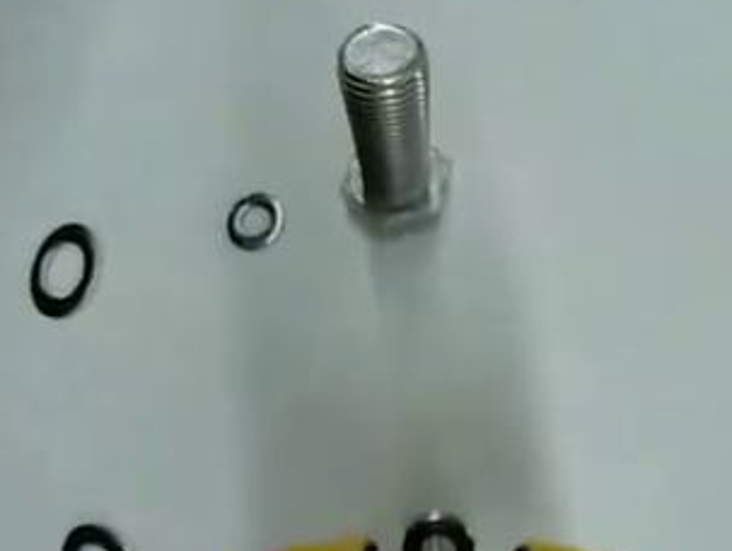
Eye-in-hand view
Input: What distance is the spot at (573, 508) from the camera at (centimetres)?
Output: 12.7 centimetres
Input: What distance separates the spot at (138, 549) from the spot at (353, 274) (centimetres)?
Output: 11.5 centimetres
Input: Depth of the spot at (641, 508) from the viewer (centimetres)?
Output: 12.4 centimetres
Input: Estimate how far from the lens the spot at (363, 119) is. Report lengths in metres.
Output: 0.112 metres
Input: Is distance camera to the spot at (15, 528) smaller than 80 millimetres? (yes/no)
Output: no
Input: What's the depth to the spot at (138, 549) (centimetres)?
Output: 13.9 centimetres
